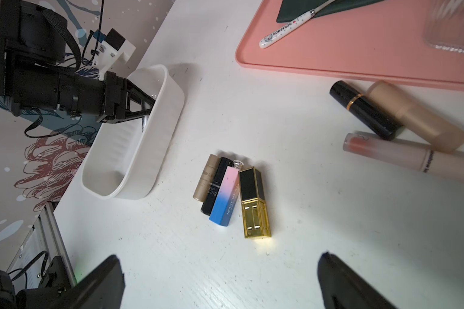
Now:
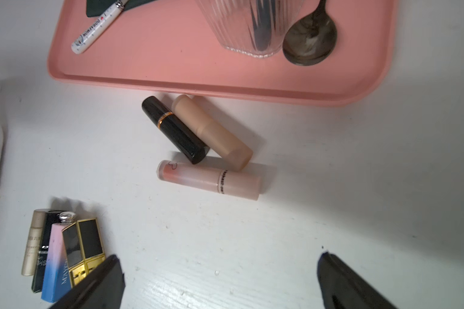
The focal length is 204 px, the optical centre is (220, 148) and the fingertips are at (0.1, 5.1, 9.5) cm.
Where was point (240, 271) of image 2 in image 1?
[435, 251]
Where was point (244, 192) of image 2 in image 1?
[457, 174]
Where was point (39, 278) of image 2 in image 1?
[210, 204]
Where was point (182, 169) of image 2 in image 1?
[376, 142]
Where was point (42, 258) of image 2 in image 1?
[214, 190]
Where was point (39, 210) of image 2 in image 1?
[215, 155]
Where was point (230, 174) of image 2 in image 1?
[439, 154]
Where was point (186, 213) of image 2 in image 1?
[365, 185]
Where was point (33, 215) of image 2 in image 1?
[209, 157]
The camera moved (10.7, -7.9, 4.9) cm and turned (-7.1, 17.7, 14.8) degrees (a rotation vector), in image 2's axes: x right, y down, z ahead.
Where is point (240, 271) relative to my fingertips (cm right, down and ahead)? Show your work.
In image 1: (435, 251)
Lens distortion: small
Corrected for the turn = (435, 251) rotated by (7.1, -17.7, -14.8) degrees = (339, 166)
Parallax in y = 166 - 271 = -105 px
Pixels from centre = 166 - 148 = 18 px
Depth = (focal length * move down - pixels from centre * move ahead) / parallax = (204 * (-7.9) - 18 * 4.9) / (-105) = (-1611.6 - 88.2) / (-105) = -1699.8 / (-105) = 16.2 cm
Right of the camera: about 1.6 cm
Down from the camera: about 9.1 cm
Offset = (right, down, depth) - fingertips = (1.6, 9.1, 16.2) - (0.1, 5.1, 9.5) = (1.5, 4.0, 6.7) cm
Between the fingers? no
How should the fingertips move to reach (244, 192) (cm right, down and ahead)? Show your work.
In image 1: (457, 174)
Lens distortion: small
Corrected for the turn = (457, 174) rotated by (7.1, -17.7, -14.8) degrees = (343, 105)
Parallax in x = 343 - 244 = 99 px
Pixels from centre = 343 - 220 = 123 px
Depth = (focal length * move right - pixels from centre * move ahead) / parallax = (204 * 10.7 - 123 * 4.9) / 99 = (2182.8 - 602.7) / 99 = 1580.1 / 99 = 16.0 cm
Right of the camera: about 1.9 cm
Down from the camera: about 3.3 cm
Offset = (right, down, depth) - fingertips = (1.9, 3.3, 16.0) - (0.1, 5.1, 9.5) = (1.8, -1.8, 6.5) cm
Between the fingers? no
